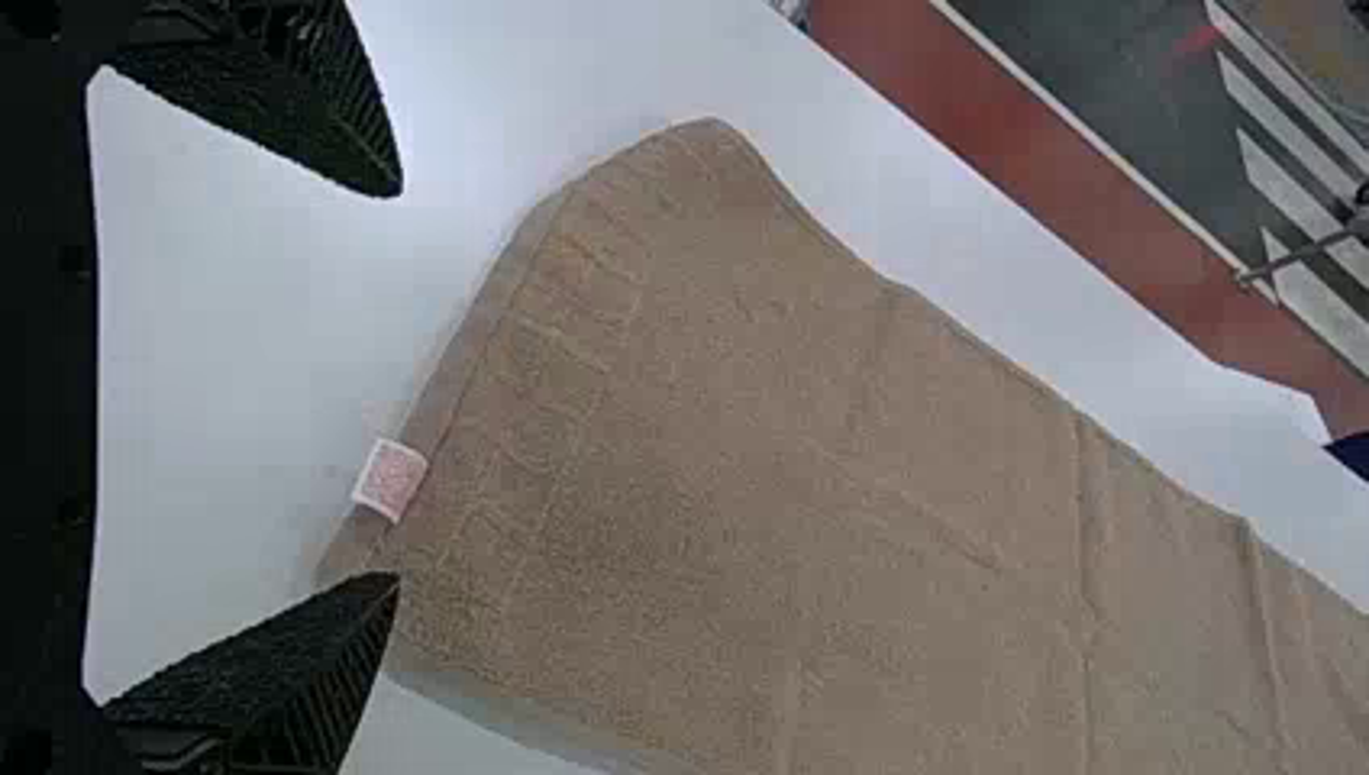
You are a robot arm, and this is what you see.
(1) Does the width of the small label fall short of 1 cm?
[A] Yes [B] No
Solution: B
(2) Judging by the photo, is the brown terry towel at (776, 547) more to the left or more to the right than the small label?
[A] right [B] left
Solution: A
